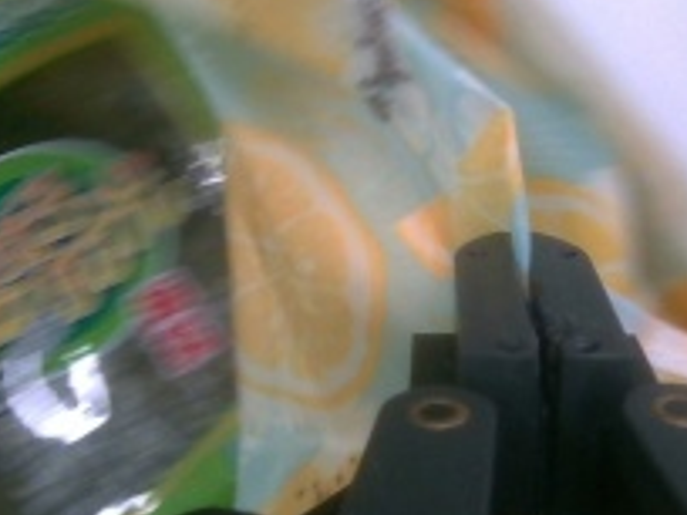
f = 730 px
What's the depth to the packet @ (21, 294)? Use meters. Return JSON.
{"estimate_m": 0.159}
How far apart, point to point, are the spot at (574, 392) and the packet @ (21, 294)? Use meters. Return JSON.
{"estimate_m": 0.122}
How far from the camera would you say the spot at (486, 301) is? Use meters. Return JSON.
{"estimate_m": 0.088}
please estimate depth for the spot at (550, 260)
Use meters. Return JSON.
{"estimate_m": 0.101}
